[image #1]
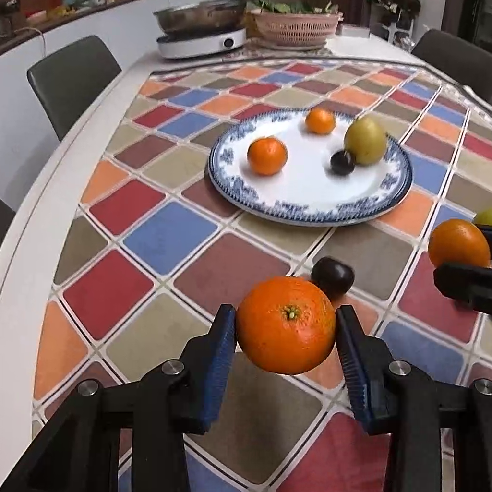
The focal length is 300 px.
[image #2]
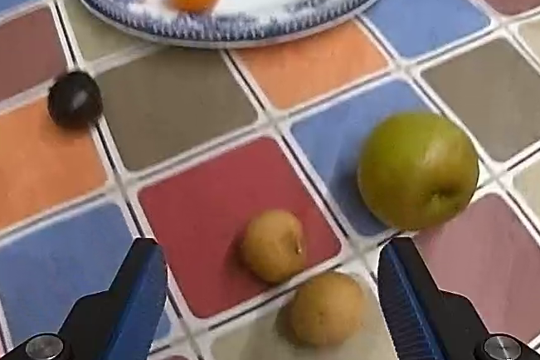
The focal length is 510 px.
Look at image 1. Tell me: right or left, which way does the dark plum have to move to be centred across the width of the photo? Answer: left
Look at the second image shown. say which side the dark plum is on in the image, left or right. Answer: left
